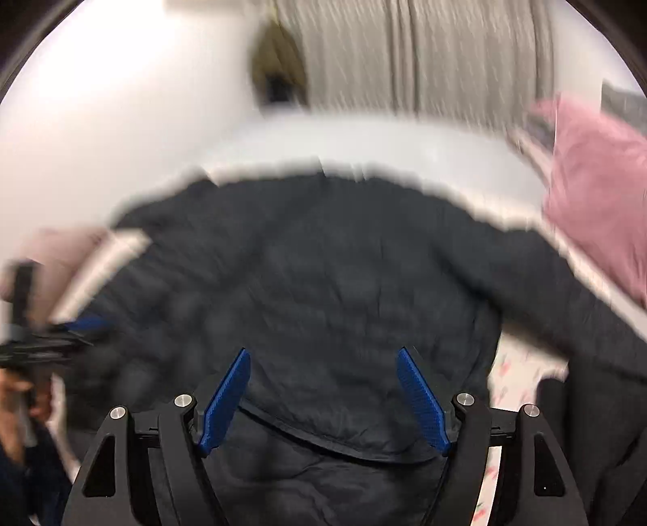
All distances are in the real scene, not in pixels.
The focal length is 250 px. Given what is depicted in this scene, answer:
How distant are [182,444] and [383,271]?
268 mm

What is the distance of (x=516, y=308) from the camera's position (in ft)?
0.675

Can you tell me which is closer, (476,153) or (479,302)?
(479,302)

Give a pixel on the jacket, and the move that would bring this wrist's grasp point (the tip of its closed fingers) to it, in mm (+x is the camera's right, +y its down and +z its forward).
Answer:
[344,283], offset (24, -37, 160)

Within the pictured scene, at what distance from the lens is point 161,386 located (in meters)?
0.212

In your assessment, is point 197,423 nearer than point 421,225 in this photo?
Yes

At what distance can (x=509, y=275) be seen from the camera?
8.99 inches

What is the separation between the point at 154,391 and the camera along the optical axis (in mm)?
206

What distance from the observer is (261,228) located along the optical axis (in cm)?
37.0

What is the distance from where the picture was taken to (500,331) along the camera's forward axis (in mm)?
222

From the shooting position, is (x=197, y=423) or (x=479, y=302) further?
(x=479, y=302)

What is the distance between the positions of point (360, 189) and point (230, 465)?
1.421 ft

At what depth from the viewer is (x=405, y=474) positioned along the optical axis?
12.9cm

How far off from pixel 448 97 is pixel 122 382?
259.5 cm

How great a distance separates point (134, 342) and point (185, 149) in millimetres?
1784

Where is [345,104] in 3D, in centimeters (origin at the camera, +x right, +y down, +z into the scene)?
(21.6, -170.6, 193.2)

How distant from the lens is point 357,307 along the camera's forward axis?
267 mm

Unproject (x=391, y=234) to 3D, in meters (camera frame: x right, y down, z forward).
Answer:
(0.089, -0.064, 0.310)
